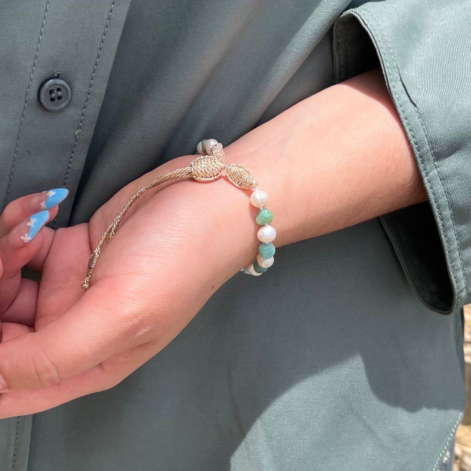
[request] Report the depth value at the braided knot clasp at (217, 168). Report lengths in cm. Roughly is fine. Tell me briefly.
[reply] Roughly 28 centimetres from the viewpoint.
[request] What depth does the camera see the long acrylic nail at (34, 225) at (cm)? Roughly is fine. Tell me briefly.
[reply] Maybe 27 centimetres.
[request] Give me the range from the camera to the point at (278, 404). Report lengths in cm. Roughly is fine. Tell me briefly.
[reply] 31 centimetres, roughly.
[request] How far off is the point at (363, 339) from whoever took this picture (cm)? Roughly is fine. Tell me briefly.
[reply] About 32 centimetres.
